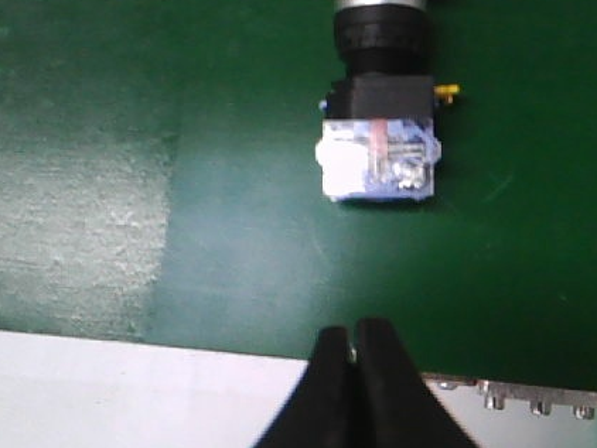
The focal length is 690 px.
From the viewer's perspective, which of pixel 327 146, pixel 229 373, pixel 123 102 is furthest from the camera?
pixel 229 373

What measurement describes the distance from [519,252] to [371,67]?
0.250 ft

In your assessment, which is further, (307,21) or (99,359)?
(99,359)

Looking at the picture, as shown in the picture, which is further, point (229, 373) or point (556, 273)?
point (229, 373)

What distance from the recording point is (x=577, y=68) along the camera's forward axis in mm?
224

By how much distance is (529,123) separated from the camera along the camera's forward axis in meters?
0.224

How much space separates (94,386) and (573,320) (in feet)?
0.647

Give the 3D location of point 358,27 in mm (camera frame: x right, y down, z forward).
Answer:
(19, -62, 215)

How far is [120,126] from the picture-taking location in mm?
239

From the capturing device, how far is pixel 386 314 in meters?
0.224

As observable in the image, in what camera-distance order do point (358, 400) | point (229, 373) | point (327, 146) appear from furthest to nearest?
1. point (229, 373)
2. point (327, 146)
3. point (358, 400)

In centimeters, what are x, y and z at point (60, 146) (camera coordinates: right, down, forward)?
(-8.0, -2.6, 24.0)

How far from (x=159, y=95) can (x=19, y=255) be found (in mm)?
69

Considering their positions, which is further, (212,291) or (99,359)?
(99,359)

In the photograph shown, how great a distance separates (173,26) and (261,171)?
2.35 inches

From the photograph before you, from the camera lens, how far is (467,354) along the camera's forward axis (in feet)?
0.720

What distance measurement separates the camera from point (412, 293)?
0.733 ft

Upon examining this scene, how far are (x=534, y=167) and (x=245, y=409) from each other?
15.7 centimetres

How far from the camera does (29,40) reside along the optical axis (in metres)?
0.245

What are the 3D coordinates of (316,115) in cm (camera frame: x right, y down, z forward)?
(0.6, -3.7, 23.2)

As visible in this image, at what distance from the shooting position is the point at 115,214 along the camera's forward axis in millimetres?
236

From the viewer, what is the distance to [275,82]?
0.235 meters

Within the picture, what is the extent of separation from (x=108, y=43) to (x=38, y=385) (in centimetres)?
15.1
